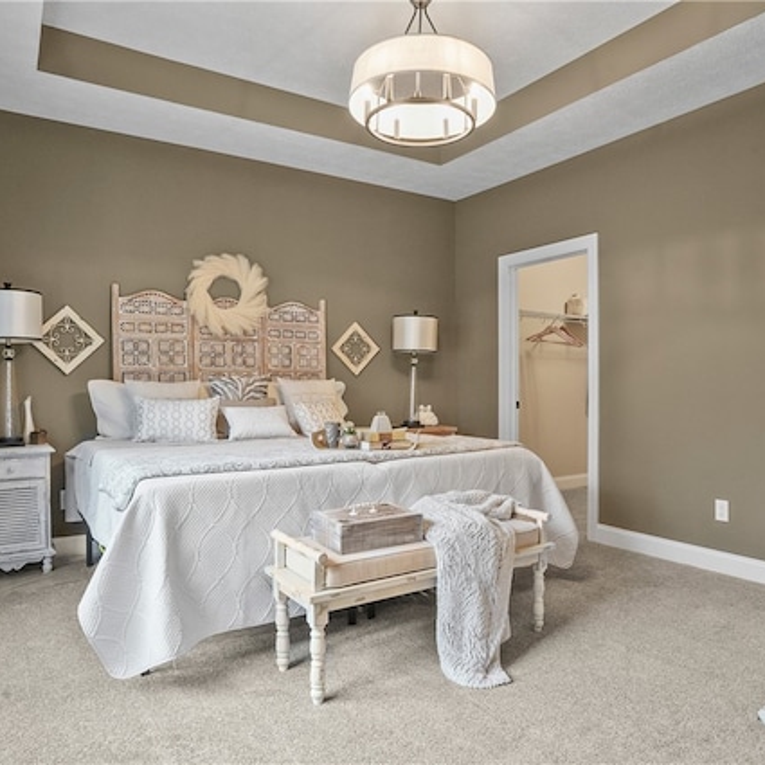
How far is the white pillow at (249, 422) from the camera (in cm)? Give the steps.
Edges: (223, 419), (286, 419)
Physical size ≈ 40.5 cm
Size in pixels = 286 - 223 = 63 px
Focal length ≈ 660 px
Distance = focal length * physical size / size in pixels = 660 * 40.5 / 63 = 424.3 cm
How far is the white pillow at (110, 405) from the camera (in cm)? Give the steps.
Edges: (105, 379), (120, 439)
Physical size ≈ 37.4 cm
Size in pixels = sqrt((120 - 105)^2 + (439 - 379)^2) = 62 px
Distance = focal length * physical size / size in pixels = 660 * 37.4 / 62 = 398.1 cm
